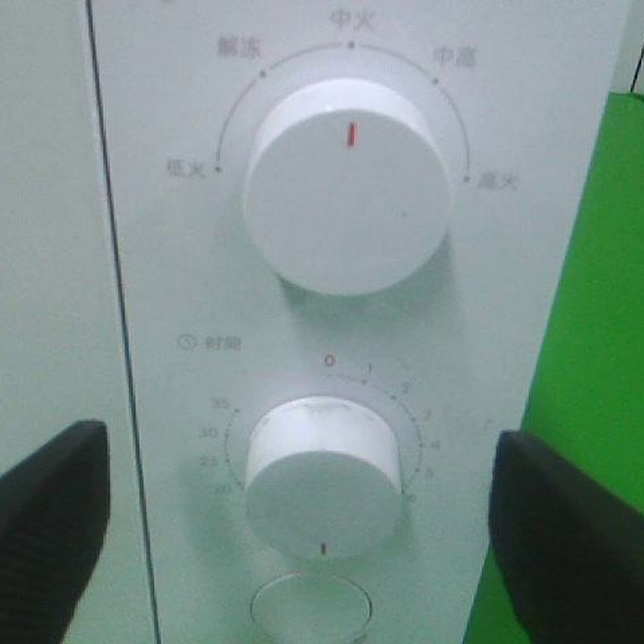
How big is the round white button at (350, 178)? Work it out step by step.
True span ≈ 3.8 cm
Endpoints: (328, 293), (370, 81)
Span in pixels = √((370 − 328)² + (293 − 81)²) = 216 px
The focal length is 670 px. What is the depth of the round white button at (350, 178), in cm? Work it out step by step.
Depth = focal length × true span / span in pixels = 670 × 3.8 / 216 = 11.8 cm
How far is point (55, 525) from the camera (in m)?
0.087
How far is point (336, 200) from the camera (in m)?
0.115
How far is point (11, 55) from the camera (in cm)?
11.6
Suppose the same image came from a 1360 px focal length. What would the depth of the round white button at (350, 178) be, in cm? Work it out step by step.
Depth = focal length × true span / span in pixels = 1360 × 3.8 / 216 = 23.9 cm
